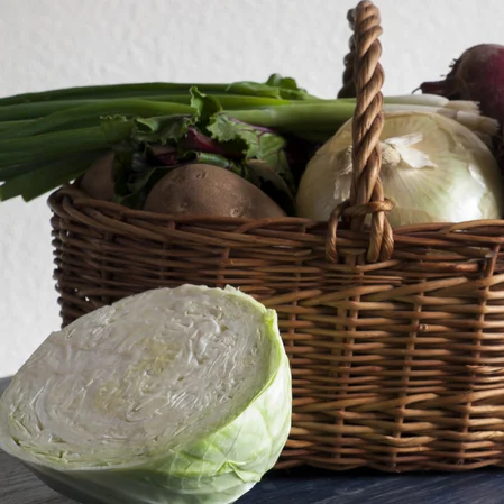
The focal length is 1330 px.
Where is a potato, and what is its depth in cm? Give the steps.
Location: (210, 194)
Endpoints: (152, 189), (280, 207)
Apparent span = √((280 − 152)² + (207 − 189)²) = 129 px
Physical span ≈ 6.2 cm
Depth = focal length × physical span / apparent span = 1330 × 6.2 / 129 = 63.9 cm
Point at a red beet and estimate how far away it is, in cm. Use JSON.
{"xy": [486, 88], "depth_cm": 72.8}
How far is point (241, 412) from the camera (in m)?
0.53
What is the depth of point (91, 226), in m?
0.63
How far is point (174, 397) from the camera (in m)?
0.54
